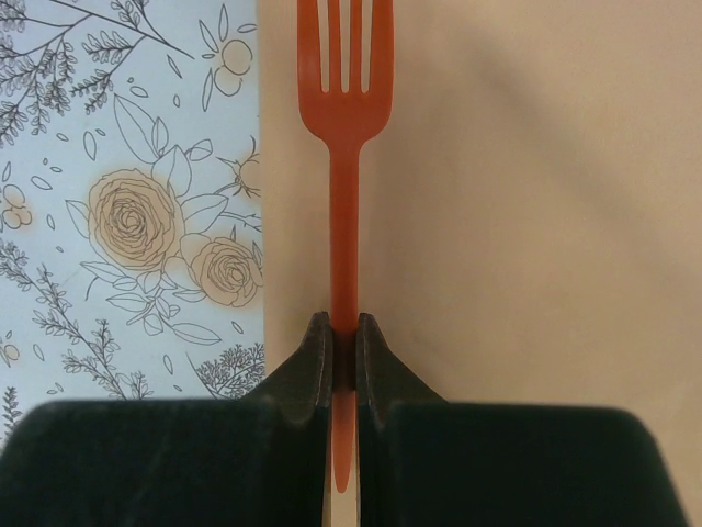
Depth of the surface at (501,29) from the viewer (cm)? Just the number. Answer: 12.3
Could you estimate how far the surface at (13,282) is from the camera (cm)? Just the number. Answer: 17.9
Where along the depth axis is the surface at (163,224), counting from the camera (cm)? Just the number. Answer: 16.0
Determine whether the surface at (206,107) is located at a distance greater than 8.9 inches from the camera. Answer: No
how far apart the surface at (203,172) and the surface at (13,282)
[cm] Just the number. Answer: 10.2
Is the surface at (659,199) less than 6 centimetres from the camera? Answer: No
